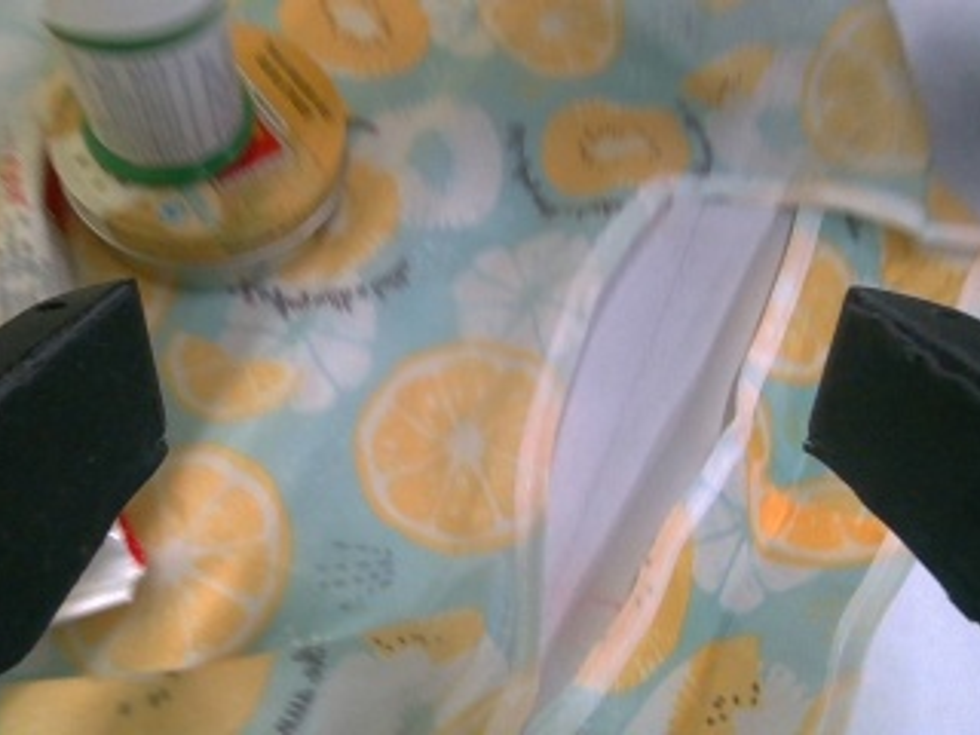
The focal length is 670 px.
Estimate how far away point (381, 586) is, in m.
0.146
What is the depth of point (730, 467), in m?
0.169
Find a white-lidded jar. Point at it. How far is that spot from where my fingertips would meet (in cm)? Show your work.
Where the fingertips would meet: pixel (470, 338), depth ~ 10.8 cm
White-lidded jar: pixel (157, 90), depth ~ 13.3 cm
Forward = object depth - fingertip depth = 13.3 - 10.8 = 2.5 cm
Right of the fingertips ~ -6.2 cm
Down from the fingertips ~ -5.1 cm
Distance = sqrt(forward**2 + right**2 + down**2) = sqrt(2.5**2 + (-6.2)**2 + (-5.1)**2) = 8.4 cm
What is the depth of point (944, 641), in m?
0.156
